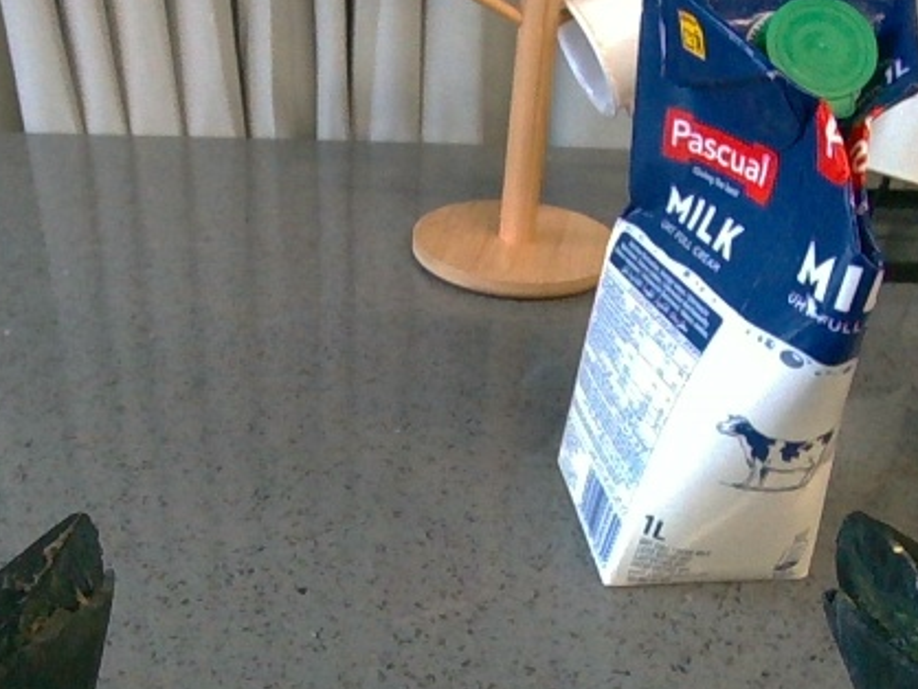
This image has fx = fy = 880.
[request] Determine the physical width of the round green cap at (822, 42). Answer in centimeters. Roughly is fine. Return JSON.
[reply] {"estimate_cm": 3}
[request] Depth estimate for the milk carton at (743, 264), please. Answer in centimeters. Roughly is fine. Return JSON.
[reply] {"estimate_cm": 25}
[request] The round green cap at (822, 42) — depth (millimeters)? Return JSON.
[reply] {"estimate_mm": 229}
